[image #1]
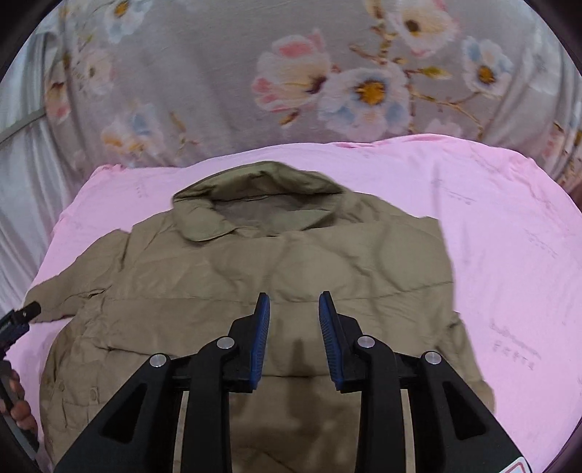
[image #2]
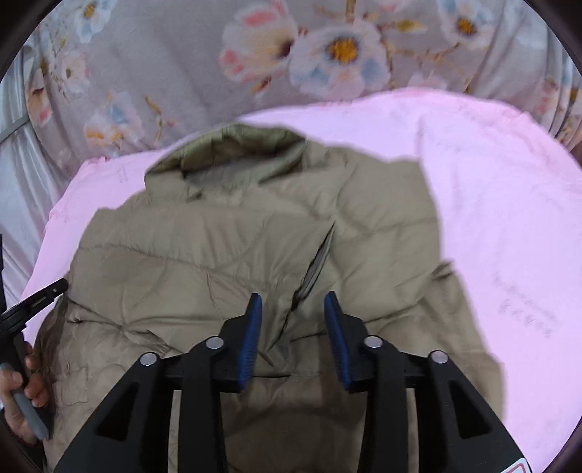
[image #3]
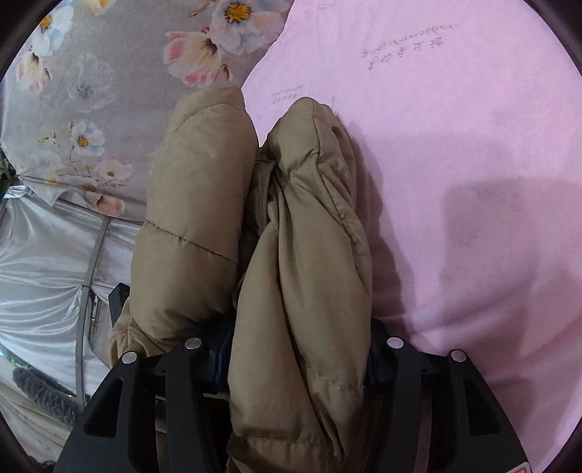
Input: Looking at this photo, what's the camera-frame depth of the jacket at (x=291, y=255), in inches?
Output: 3.4 inches or so.
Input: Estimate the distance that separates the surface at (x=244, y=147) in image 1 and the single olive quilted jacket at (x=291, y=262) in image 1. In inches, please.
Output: I'd say 16.1 inches.
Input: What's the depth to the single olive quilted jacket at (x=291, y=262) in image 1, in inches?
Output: 9.2 inches or so.
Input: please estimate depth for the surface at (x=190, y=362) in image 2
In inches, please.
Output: It's 2.5 inches away.
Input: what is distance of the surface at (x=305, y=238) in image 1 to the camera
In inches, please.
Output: Around 9.8 inches.
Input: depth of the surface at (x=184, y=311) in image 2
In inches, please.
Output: 5.3 inches from the camera.
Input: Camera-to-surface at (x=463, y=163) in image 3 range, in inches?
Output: Approximately 3.0 inches.
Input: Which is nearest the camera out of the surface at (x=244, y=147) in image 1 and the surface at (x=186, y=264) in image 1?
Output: The surface at (x=186, y=264) in image 1, it seems.
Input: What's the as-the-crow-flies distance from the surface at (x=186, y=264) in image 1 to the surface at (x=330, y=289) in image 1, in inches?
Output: That's roughly 6.9 inches.
